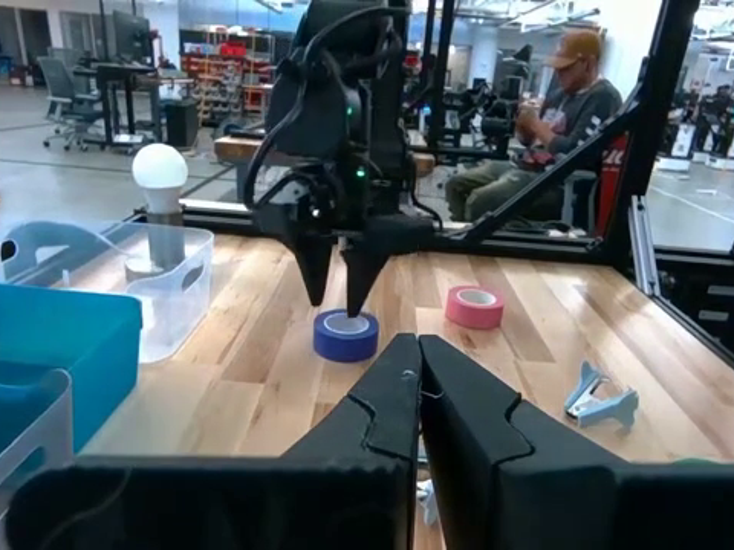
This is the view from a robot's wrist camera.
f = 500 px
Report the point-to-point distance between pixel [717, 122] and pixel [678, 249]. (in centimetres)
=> 421.0 centimeters.
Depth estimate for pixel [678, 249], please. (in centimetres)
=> 78.1 centimeters.
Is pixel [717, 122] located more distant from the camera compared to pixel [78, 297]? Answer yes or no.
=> Yes.
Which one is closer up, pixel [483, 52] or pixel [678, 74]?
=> Pixel [678, 74].
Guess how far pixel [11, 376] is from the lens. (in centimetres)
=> 39.7 centimeters.
